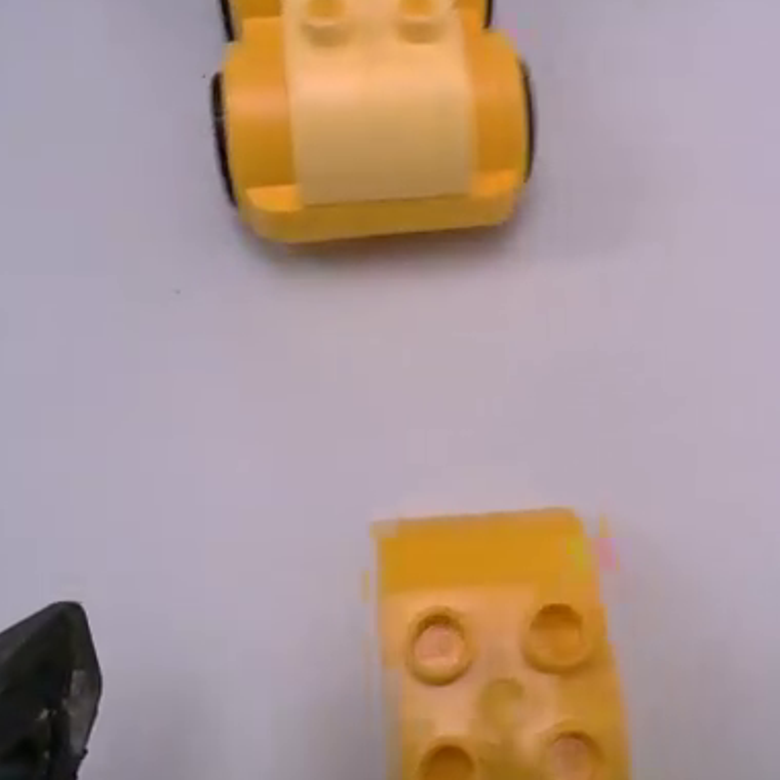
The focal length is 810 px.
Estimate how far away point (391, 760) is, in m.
0.100
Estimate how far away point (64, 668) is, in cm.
8.8
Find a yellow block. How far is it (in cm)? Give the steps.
Location: (497, 657)
Opposite edges: (385, 681), (615, 669)
Apparent size = sqrt((615 - 385)^2 + (681 - 669)^2) = 230 px
True size: about 3.0 cm
Distance from the camera = focal length * true size / apparent size = 810 * 3.0 / 230 = 10.6 cm
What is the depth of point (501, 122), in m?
0.150
